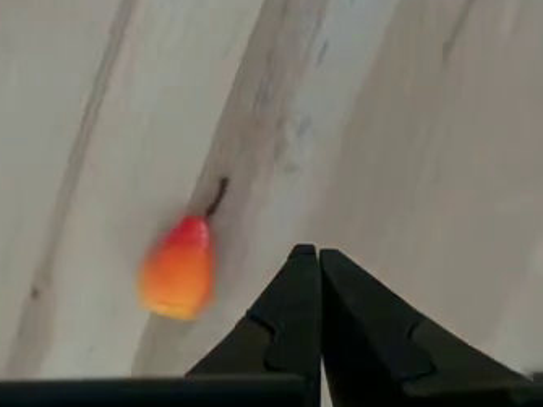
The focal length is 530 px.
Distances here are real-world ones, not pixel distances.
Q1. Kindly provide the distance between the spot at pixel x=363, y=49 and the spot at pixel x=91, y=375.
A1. 0.17 m

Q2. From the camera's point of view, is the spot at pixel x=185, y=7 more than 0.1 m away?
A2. yes

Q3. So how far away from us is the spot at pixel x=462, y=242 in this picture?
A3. 0.22 m

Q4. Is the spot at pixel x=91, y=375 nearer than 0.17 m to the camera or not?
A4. no

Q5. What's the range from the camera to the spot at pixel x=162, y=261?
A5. 0.19 m

